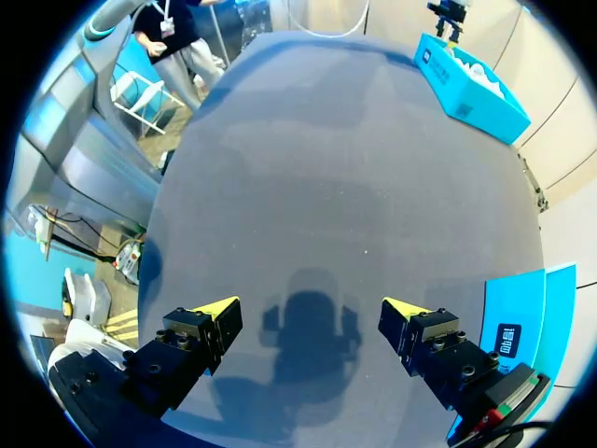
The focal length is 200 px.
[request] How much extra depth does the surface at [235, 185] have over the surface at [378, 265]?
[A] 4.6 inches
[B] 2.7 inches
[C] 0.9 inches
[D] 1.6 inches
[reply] D
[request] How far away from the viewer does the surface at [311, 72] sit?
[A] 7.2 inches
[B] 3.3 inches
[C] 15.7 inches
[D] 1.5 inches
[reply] C
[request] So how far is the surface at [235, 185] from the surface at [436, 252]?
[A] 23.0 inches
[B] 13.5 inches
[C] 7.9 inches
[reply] B
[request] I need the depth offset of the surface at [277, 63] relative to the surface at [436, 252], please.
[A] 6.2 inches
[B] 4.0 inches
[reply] A
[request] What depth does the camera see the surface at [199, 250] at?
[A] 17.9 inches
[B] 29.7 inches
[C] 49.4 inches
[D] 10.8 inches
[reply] D
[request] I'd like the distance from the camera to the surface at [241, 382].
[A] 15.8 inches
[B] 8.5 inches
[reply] B
